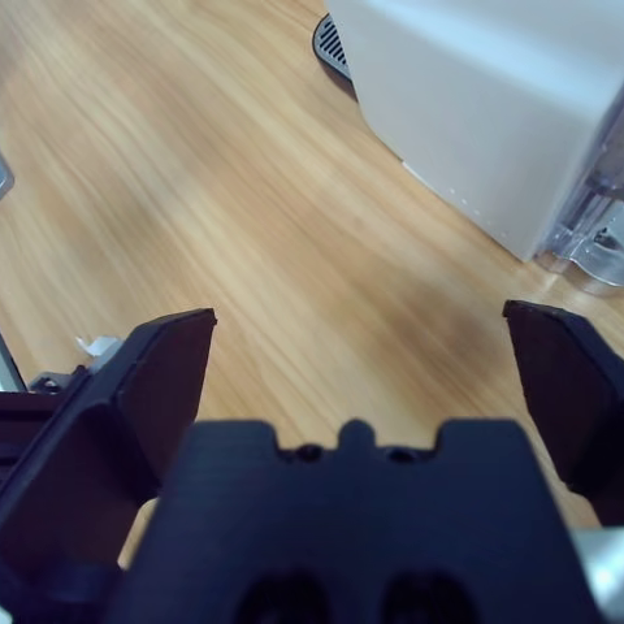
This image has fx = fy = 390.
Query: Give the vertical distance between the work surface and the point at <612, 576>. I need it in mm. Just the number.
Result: 223
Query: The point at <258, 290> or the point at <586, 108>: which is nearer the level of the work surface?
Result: point at <258, 290>
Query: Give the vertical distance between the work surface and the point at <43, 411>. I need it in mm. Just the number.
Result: 71
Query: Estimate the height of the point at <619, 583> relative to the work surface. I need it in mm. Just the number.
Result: 223
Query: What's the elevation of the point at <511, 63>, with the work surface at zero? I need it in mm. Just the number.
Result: 144
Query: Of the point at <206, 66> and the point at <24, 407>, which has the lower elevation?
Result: point at <206, 66>
